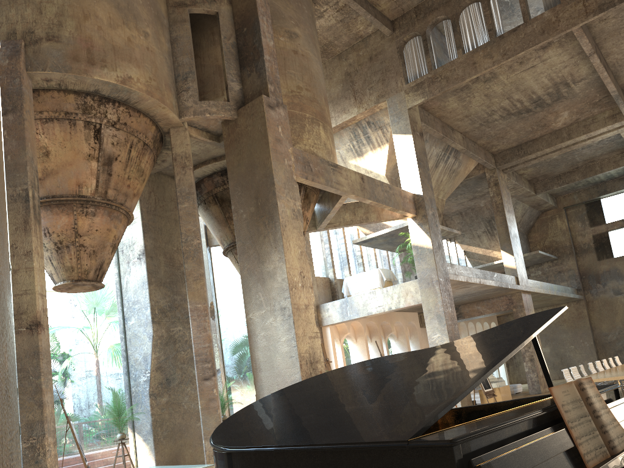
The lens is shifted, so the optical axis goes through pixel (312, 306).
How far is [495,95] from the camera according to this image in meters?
16.4

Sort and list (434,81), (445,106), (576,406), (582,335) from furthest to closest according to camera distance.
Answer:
(582,335), (445,106), (434,81), (576,406)

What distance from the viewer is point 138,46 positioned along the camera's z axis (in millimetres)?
8547

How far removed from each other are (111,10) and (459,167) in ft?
48.7

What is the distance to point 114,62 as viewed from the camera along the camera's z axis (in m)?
8.13

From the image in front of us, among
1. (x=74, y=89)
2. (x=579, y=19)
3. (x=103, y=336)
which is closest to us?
(x=74, y=89)

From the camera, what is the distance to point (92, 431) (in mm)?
38684

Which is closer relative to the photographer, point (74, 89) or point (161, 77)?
point (74, 89)

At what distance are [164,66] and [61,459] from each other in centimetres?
3491

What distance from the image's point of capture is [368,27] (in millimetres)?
15752

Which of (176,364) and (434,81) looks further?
(434,81)

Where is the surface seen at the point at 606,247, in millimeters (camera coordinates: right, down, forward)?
(14806, -2981, 26911)

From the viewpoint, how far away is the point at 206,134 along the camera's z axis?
1013 centimetres

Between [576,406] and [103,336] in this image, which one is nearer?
[576,406]

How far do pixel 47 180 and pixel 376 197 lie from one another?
7629 millimetres

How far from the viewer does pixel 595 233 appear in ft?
89.4

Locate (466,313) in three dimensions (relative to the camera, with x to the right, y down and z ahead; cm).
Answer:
(622, 29, 2157)

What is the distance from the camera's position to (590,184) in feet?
87.8

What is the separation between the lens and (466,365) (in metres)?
1.73

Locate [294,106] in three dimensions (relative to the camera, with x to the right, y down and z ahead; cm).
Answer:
(-39, -436, 1168)

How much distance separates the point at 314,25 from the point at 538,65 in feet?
21.5

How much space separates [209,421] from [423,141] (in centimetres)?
1068

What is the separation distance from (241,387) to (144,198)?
4599 centimetres
